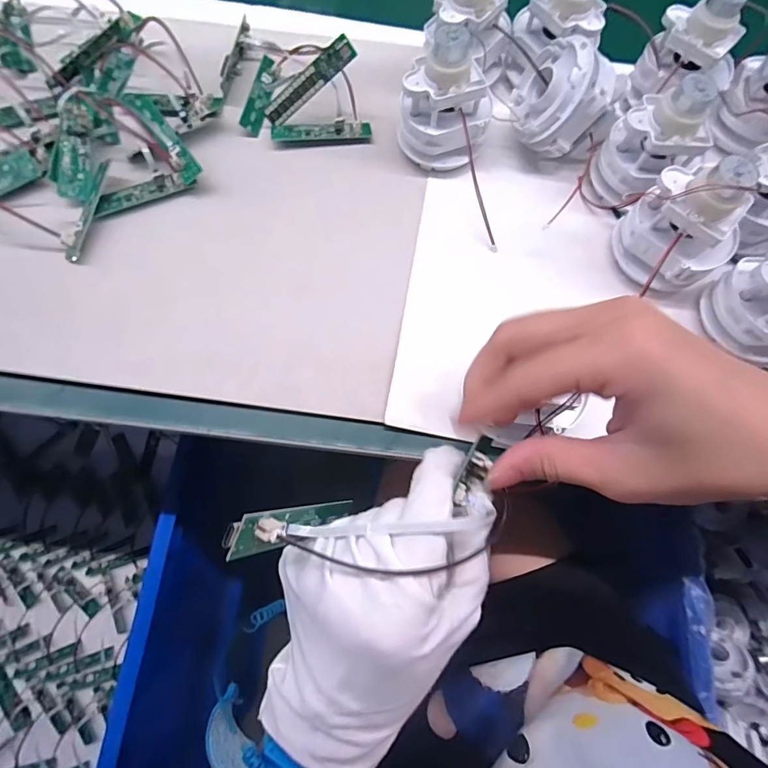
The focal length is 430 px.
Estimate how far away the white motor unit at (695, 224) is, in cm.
29.0
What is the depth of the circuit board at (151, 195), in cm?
33.4
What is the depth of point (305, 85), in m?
0.34
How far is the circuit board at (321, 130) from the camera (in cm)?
35.9
